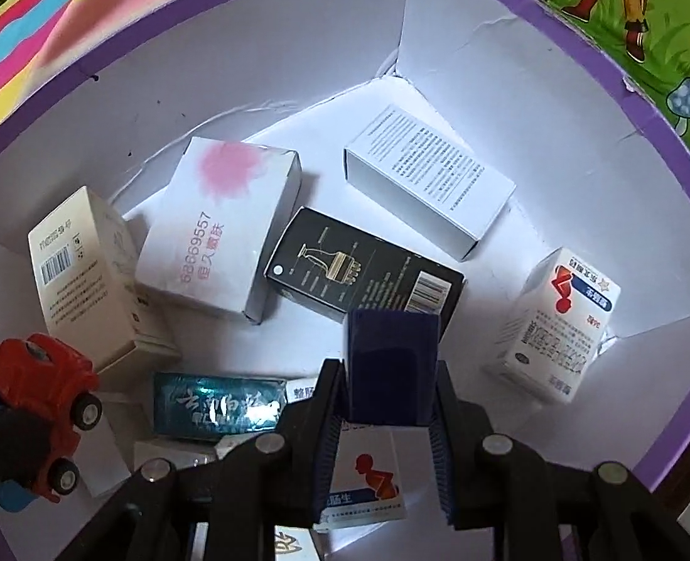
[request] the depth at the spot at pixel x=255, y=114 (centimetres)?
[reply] About 22 centimetres.
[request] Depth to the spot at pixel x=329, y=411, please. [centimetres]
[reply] About 9 centimetres.
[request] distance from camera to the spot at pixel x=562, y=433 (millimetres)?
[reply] About 138 millimetres.
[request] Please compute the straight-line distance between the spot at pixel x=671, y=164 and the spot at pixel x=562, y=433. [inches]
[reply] About 5 inches.
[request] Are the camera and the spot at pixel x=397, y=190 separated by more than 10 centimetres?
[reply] Yes.
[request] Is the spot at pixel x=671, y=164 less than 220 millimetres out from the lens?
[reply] Yes.
